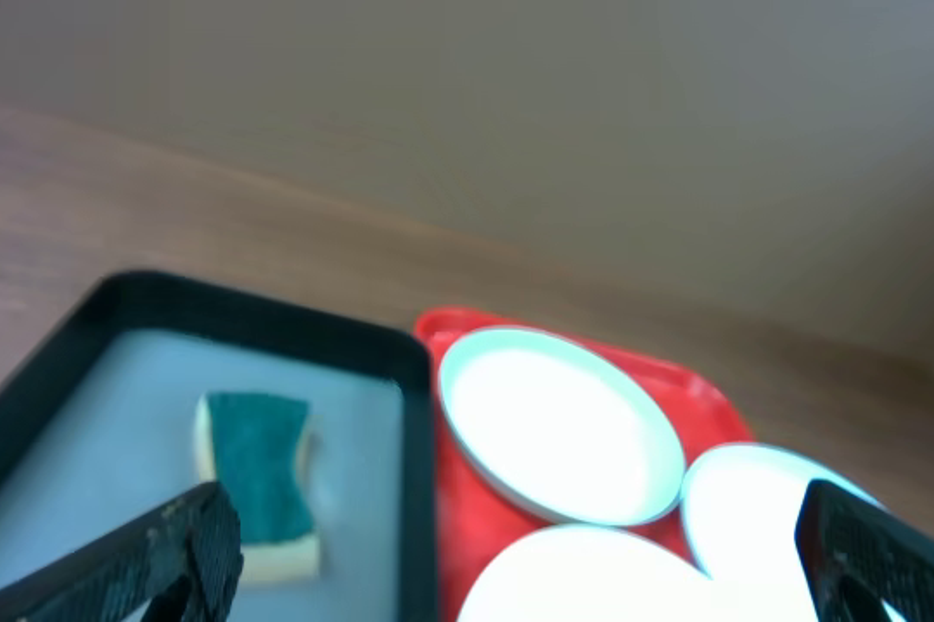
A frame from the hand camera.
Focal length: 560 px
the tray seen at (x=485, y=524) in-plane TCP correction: 18 millimeters left, then 172 millimeters down.
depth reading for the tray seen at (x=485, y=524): 313 millimeters.
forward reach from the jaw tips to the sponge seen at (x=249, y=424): 146 millimeters.
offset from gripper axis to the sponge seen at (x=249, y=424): 128 millimeters left, then 94 millimeters down.
